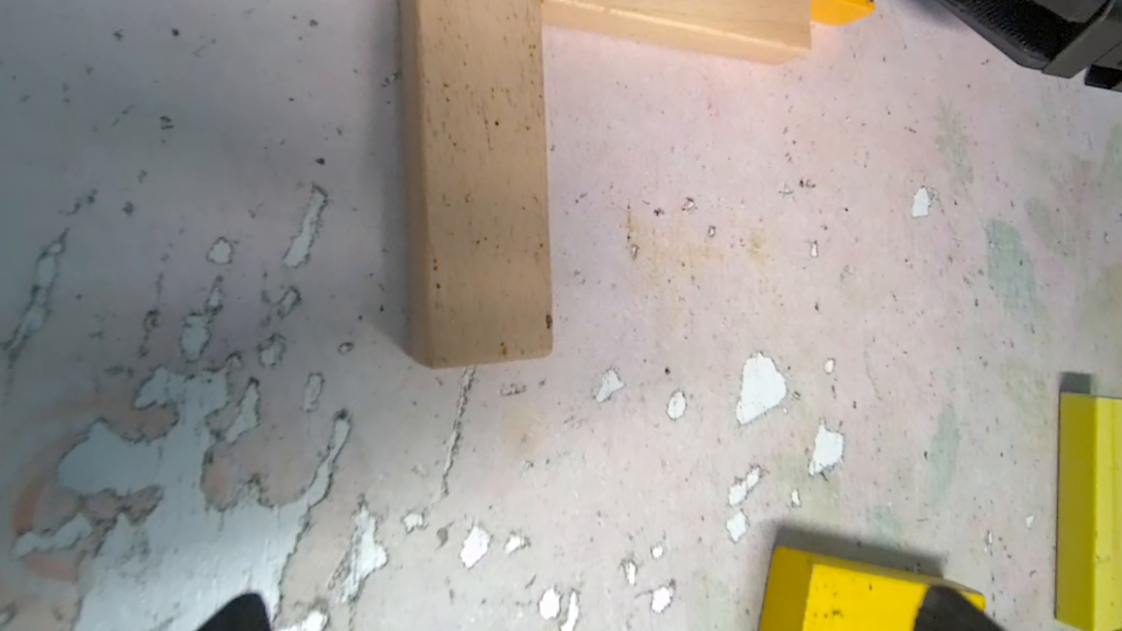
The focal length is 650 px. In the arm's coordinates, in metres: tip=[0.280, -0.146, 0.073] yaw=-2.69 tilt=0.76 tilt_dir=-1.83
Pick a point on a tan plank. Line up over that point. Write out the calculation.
Tan plank: pixel (480, 311)
Where the gripper would land: (452, 489)
Offset right in the picture: about 0.000 m
Offset up in the picture: about 0.037 m
Picture right, in the arm's axes = (cos(yaw), sin(yaw)) = (cos(-2.69), sin(-2.69)) = (-0.900, -0.436)
Picture up, in the arm's axes = (-sin(yaw), cos(yaw)) = (0.436, -0.900)
Move = offset right * picture right + offset up * picture up = 0.000 * (-0.900, -0.436) + 0.037 * (0.436, -0.900) = (0.016, -0.033) m
Goal = tip + move = (0.280, -0.146) + (0.016, -0.033) = (0.296, -0.179) m
Distance to move = sqrt(0.016^2 + (-0.033)^2) = 0.037 m
Lined up before moving (within 0.02 m)? 0.037 >= 0.02, so no
